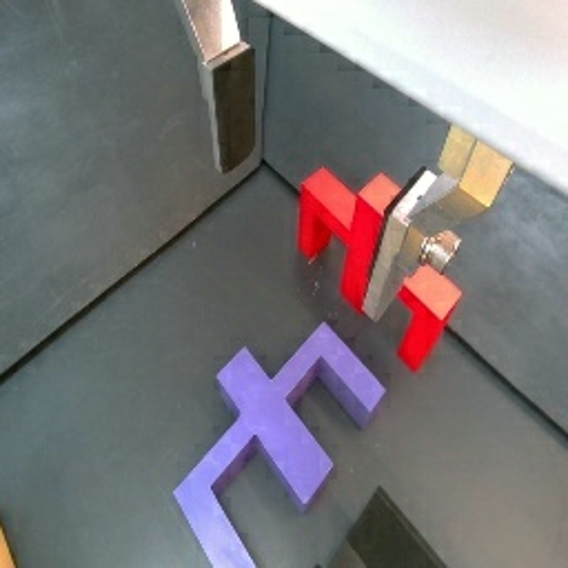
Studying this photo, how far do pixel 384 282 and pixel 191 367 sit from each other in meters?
0.23

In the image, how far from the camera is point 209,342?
33.0 centimetres

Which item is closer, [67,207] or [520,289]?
[520,289]

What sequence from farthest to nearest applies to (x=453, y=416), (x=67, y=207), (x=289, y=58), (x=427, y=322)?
(x=289, y=58), (x=67, y=207), (x=453, y=416), (x=427, y=322)

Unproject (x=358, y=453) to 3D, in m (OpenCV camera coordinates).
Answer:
(0.066, 0.103, 0.284)

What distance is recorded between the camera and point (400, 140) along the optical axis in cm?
35.6

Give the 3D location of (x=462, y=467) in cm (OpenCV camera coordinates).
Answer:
(15.0, 11.0, 27.9)

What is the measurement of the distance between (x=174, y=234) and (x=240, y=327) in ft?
0.38

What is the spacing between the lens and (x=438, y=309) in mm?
268

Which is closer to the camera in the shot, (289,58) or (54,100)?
(54,100)

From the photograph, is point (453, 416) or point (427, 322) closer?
point (427, 322)

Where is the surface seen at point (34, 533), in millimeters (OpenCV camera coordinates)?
(-180, 138, 256)

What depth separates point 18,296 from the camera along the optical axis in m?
0.31

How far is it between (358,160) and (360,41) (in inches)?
12.67

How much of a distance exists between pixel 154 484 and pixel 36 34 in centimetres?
31.0

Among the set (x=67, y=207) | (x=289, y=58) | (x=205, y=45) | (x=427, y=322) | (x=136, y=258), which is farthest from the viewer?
(x=289, y=58)

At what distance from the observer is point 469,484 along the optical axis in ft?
0.90

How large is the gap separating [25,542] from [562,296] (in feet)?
1.46

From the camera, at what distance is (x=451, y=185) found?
0.10 meters

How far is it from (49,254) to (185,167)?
14.8cm

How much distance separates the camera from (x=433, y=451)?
28.5cm

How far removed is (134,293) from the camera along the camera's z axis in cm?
35.5

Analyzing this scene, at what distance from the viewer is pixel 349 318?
0.34 metres
